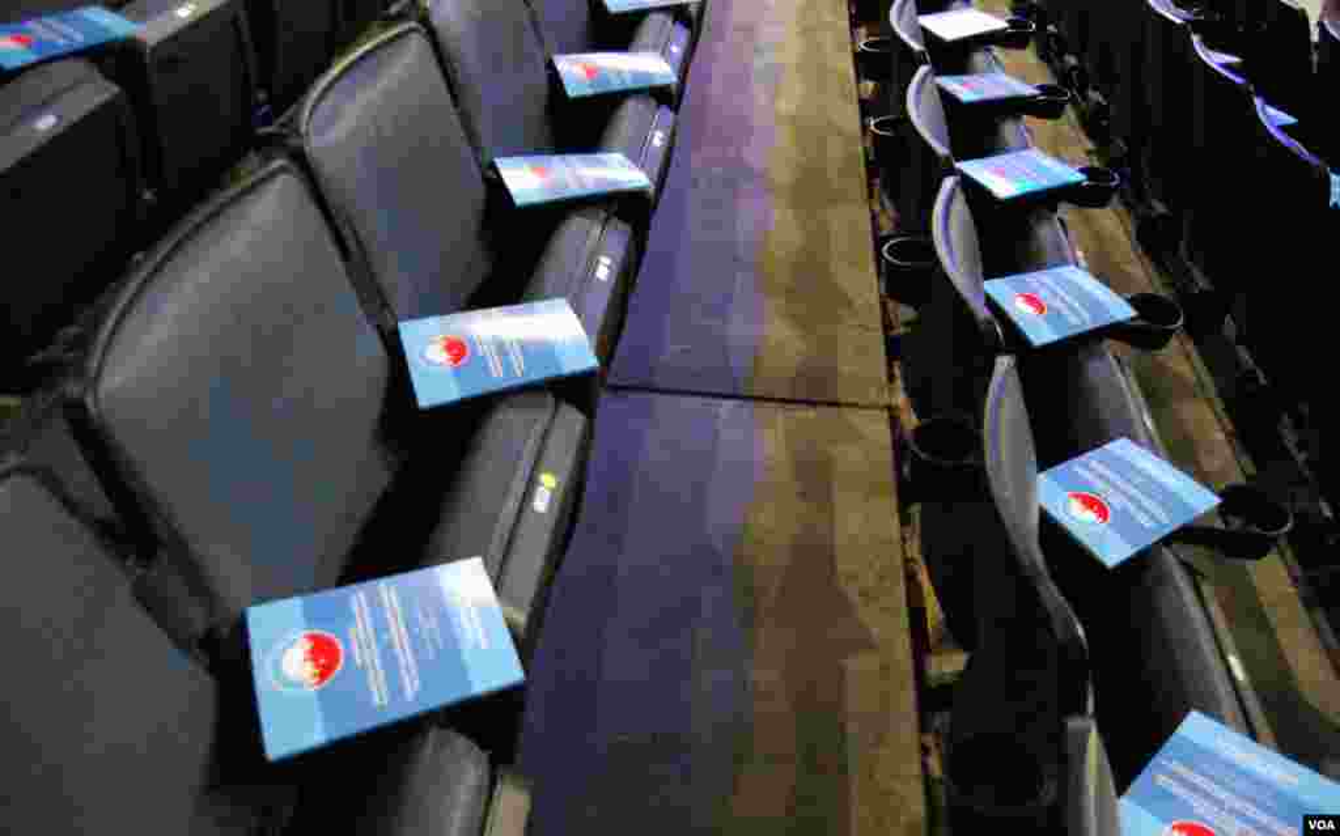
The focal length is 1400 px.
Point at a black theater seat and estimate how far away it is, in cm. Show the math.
Position in the image: (301, 425)
Endpoints: (113, 313), (551, 565)
Span in pixels = √((551 - 113)² + (565 - 313)²) = 505 px
Real span ≈ 48.4 cm
Distance = focal length · real span / span in pixels = 1400 · 48.4 / 505 = 134.2 cm
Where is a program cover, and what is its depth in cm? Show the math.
Position in the image: (493, 349)
Endpoints: (408, 363), (588, 336)
Span in pixels = √((588 - 408)² + (363 - 336)²) = 182 px
Real span ≈ 19.9 cm
Distance = focal length · real span / span in pixels = 1400 · 19.9 / 182 = 153.1 cm
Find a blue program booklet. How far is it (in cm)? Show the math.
Position in the image: (376, 654)
Endpoints: (255, 686), (501, 619)
Span in pixels = √((501 - 255)² + (686 - 619)²) = 255 px
Real span ≈ 22.0 cm
Distance = focal length · real span / span in pixels = 1400 · 22.0 / 255 = 120.8 cm
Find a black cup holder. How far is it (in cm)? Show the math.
Position in the image: (1241, 523)
Endpoints: (1171, 542), (1292, 512)
Span in pixels = √((1292 - 1171)² + (542 - 512)²) = 125 px
Real span ≈ 13.5 cm
Distance = focal length · real span / span in pixels = 1400 · 13.5 / 125 = 151.2 cm
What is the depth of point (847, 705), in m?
1.70
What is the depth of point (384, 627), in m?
1.23
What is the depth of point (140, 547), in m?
1.17
